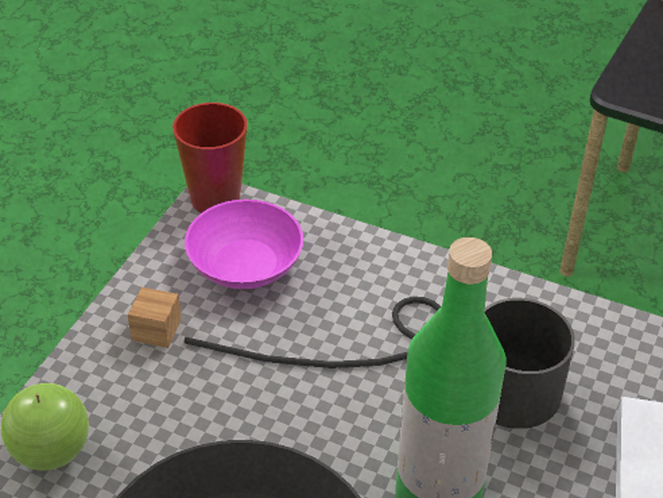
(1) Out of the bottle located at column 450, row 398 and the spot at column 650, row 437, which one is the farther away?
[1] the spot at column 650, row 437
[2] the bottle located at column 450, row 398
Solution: 1
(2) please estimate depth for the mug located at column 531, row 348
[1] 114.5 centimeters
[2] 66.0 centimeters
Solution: 1
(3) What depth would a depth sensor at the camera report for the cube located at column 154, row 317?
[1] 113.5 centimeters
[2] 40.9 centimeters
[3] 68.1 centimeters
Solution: 1
